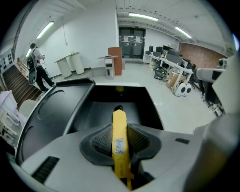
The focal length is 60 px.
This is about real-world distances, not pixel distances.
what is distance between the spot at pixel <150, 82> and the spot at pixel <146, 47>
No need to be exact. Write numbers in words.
Twelve feet.

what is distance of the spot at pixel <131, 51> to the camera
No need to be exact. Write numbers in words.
Twelve feet.

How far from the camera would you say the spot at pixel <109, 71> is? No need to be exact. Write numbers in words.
Six feet.

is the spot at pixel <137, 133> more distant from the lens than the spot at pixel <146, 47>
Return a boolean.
False

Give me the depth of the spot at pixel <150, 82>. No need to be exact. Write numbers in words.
Six feet.

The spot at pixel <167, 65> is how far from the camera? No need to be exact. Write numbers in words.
Eight feet.

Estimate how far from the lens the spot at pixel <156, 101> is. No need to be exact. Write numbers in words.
Four feet.

